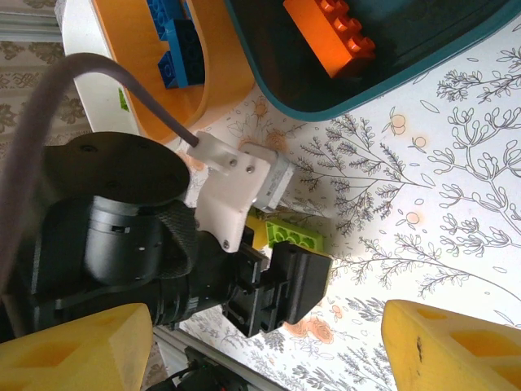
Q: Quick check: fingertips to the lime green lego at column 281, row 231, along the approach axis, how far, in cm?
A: about 19.7 centimeters
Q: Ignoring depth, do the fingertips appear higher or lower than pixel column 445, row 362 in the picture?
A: higher
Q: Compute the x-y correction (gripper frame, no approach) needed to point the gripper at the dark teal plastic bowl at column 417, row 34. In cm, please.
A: right: 9.2 centimeters / up: 7.9 centimeters
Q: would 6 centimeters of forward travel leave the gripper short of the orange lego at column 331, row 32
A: yes
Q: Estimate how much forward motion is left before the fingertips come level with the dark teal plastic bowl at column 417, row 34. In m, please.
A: about 0.140 meters
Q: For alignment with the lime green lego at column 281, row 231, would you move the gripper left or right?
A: right
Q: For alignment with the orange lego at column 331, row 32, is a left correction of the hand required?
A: no
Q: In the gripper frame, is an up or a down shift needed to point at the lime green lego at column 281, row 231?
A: down
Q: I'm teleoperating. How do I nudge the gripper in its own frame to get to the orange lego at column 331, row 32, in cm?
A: right: 4.2 centimeters / up: 8.0 centimeters / forward: 14.7 centimeters
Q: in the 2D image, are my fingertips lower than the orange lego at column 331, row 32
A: yes
